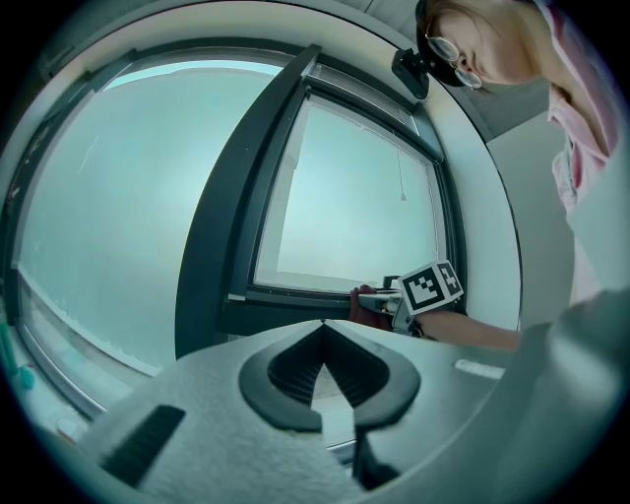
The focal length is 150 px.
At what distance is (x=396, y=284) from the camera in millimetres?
449

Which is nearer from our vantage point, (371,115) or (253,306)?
(253,306)

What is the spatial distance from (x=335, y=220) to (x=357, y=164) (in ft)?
0.87

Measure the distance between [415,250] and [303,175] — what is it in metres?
0.52

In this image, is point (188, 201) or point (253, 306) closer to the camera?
point (253, 306)

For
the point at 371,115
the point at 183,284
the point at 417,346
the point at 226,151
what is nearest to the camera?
the point at 417,346

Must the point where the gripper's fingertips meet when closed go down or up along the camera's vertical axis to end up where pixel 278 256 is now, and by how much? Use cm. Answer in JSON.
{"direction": "up", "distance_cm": 3.7}

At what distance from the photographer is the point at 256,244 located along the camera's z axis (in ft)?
1.00

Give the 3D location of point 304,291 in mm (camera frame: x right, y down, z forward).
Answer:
(-30, 94, 324)

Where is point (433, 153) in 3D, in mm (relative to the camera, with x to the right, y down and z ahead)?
(631, -531, 608)

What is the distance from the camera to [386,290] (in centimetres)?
41.5

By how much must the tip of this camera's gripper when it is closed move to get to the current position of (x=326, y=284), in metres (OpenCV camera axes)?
(0.014, 0.044, 0.294)

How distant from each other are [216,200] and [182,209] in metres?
0.17

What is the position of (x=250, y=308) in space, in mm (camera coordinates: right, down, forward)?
(-135, 117, 270)

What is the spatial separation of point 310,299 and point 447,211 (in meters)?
0.78

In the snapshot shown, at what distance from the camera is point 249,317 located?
26.7 centimetres

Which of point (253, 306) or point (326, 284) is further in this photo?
point (326, 284)

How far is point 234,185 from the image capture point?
0.25 meters

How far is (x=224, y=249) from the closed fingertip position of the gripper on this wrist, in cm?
21.5

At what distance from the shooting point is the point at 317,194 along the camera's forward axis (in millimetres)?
436

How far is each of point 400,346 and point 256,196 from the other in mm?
328

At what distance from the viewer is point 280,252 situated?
37.6 centimetres

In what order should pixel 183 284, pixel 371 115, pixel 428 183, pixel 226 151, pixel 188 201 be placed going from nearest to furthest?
pixel 183 284, pixel 226 151, pixel 188 201, pixel 371 115, pixel 428 183

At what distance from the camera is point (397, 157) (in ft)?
2.02

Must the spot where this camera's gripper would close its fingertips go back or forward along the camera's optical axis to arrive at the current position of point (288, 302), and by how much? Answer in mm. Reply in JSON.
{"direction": "forward", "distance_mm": 174}

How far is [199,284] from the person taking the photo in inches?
8.20

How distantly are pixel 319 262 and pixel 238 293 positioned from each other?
22.2cm
